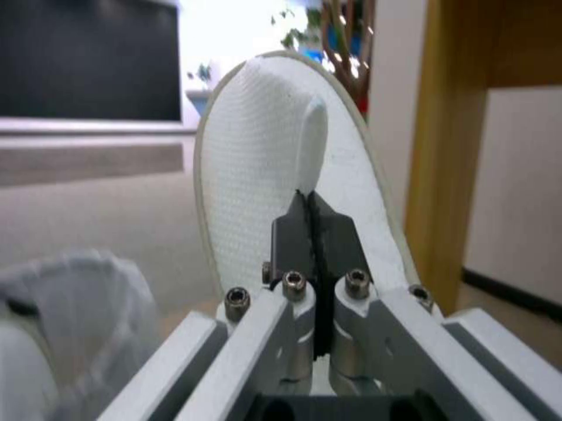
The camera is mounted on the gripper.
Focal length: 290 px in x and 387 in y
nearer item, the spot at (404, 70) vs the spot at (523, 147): the spot at (523, 147)
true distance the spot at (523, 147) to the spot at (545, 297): 17.5 in
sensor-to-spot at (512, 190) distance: 44.7 in
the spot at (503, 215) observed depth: 46.1 in
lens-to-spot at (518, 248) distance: 45.1 in
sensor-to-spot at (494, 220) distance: 47.0 in
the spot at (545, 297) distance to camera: 43.4 in
